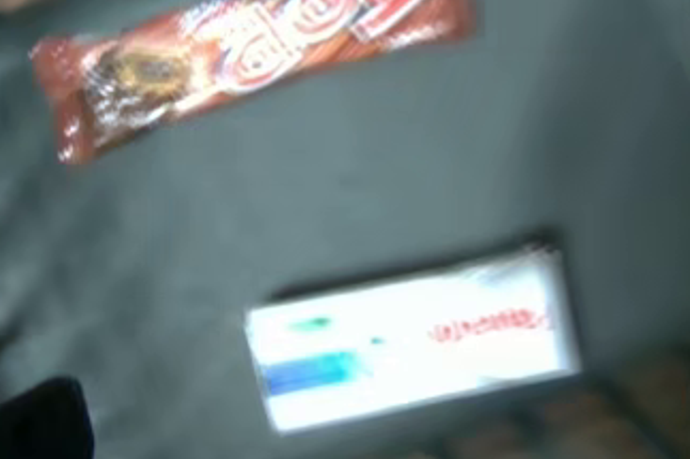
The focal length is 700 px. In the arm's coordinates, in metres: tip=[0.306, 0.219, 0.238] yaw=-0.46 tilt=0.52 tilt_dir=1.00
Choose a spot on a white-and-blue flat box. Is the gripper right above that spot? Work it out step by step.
White-and-blue flat box: pixel (413, 336)
Spot straight below the gripper: (377, 283)
Error right in the picture ≈ 0.015 m
Error up in the picture ≈ -0.022 m
Picture right, in the arm's axes = (cos(yaw), sin(yaw)) = (cos(-0.46), sin(-0.46)) = (0.896, -0.444)
Picture up, in the arm's axes = (-sin(yaw), cos(yaw)) = (0.444, 0.896)
Move = error right × picture right + error up × picture up = 0.015 × (0.896, -0.444) + (-0.022) × (0.444, 0.896) = (0.004, -0.026) m
Goal = tip + move = (0.306, 0.219) + (0.004, -0.026) = (0.310, 0.193) m
Distance to move = √(0.004² + (-0.026)²) = 0.026 m
Lined up (within 0.02 m)? 0.026 ≥ 0.02, so no
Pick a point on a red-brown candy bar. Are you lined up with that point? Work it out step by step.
Red-brown candy bar: pixel (248, 33)
Spot straight below the gripper: (377, 283)
Error right in the picture ≈ -0.058 m
Error up in the picture ≈ 0.108 m
Picture right, in the arm's axes = (cos(yaw), sin(yaw)) = (cos(-0.46), sin(-0.46)) = (0.896, -0.444)
Picture up, in the arm's axes = (-sin(yaw), cos(yaw)) = (0.444, 0.896)
Move = error right × picture right + error up × picture up = -0.058 × (0.896, -0.444) + 0.108 × (0.444, 0.896) = (-0.004, 0.123) m
Goal = tip + move = (0.306, 0.219) + (-0.004, 0.123) = (0.302, 0.342) m
Distance to move = √((-0.004)² + 0.123²) = 0.123 m
Lined up (within 0.02 m)? 0.123 ≥ 0.02, so no
